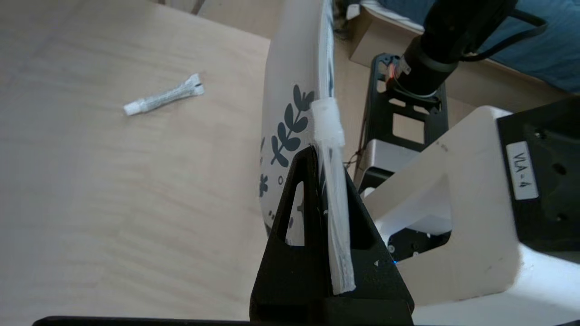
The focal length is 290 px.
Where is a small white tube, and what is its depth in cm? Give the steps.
Position in the image: (190, 88)
Edge pixels: (127, 115), (201, 83)
Apparent span = sqrt((201 - 127)^2 + (115 - 83)^2) = 81 px
Real span ≈ 7.6 cm
Distance from the camera = focal length * real span / apparent span = 290 * 7.6 / 81 = 27.2 cm
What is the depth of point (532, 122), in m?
0.193
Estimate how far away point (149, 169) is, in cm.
25.1
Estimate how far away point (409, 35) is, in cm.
128.9
